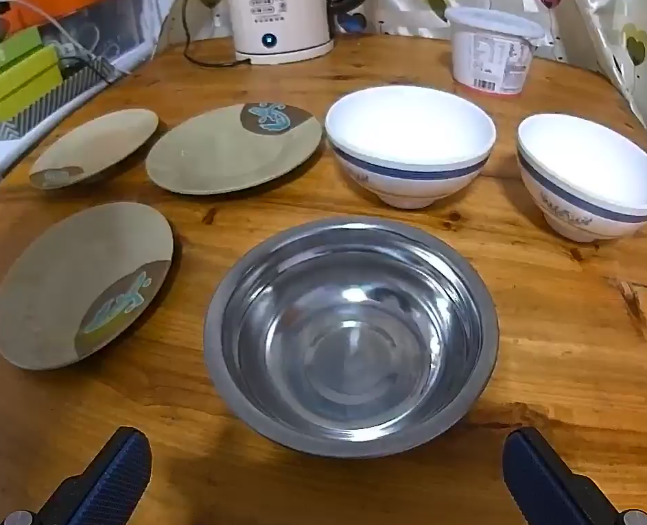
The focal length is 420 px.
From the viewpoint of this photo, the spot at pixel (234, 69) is 54 cm away.
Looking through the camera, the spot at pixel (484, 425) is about 18 cm away.
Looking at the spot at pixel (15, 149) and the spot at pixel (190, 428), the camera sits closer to the spot at pixel (190, 428).
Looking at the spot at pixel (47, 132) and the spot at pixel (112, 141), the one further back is the spot at pixel (47, 132).
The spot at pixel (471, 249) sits 26 cm from the camera.
